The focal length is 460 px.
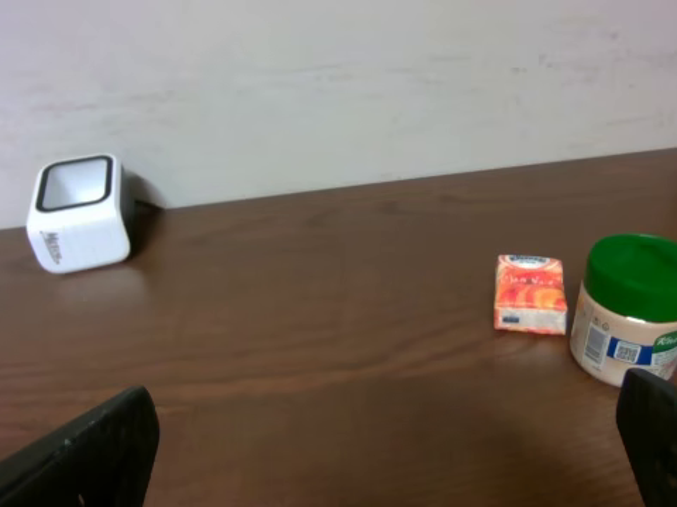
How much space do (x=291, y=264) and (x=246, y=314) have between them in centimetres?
8.1

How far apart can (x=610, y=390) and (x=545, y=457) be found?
0.238 ft

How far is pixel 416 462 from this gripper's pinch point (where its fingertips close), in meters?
0.192

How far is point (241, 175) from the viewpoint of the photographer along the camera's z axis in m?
0.596

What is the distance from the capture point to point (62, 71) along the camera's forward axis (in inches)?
20.75

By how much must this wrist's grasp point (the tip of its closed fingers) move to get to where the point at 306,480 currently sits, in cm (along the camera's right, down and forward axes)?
(-2.5, 9.5, 16.7)

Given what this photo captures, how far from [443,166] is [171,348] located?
406mm

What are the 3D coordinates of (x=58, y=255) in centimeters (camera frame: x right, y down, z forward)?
(-27.9, 0.2, 48.1)

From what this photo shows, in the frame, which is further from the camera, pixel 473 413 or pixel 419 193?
pixel 419 193

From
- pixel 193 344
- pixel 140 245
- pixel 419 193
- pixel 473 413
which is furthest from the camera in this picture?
pixel 419 193

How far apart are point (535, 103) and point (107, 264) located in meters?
0.539

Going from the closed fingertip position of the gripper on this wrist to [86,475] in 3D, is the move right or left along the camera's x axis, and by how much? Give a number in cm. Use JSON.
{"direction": "left", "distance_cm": 4.9}

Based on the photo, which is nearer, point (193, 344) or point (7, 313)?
point (193, 344)

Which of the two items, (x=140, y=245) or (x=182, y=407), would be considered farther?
(x=140, y=245)

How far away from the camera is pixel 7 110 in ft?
1.785

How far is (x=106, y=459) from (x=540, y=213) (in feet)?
1.624

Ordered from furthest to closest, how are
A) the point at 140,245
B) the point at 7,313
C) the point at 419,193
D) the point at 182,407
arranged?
the point at 419,193 → the point at 140,245 → the point at 7,313 → the point at 182,407

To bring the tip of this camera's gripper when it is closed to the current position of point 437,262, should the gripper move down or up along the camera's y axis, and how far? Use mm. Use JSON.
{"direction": "up", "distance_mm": 26}

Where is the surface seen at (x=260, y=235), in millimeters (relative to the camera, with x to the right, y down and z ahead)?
(-85, -20, 519)

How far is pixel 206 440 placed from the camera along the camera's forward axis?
29.5cm

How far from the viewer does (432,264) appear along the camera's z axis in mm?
433

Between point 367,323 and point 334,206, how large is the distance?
224mm

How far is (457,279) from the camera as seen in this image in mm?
406

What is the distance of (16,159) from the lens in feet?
1.877

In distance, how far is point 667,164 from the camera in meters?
0.564

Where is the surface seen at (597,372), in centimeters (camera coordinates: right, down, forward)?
(17.3, 7.9, 29.0)

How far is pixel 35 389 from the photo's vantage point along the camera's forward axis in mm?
354
